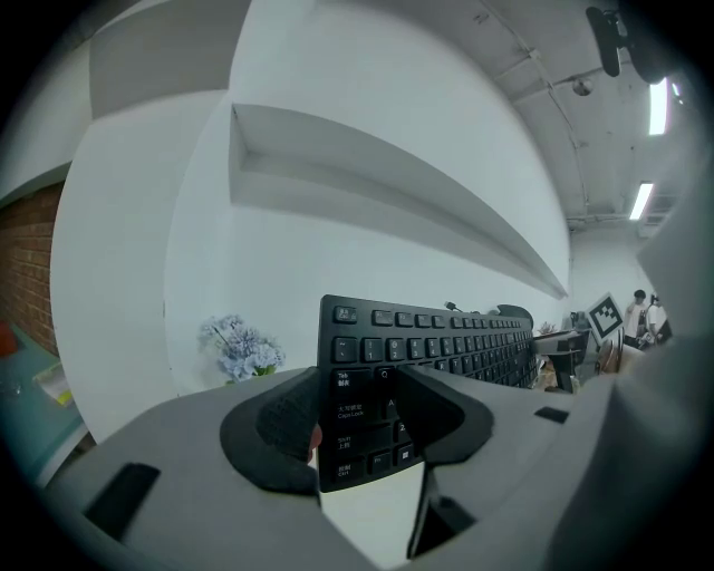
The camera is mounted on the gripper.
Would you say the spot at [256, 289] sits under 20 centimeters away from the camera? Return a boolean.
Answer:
false
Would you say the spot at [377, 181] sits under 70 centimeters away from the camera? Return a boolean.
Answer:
true
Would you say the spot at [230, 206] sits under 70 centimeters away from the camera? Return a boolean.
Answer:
true
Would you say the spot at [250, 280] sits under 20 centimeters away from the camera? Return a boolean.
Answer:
false
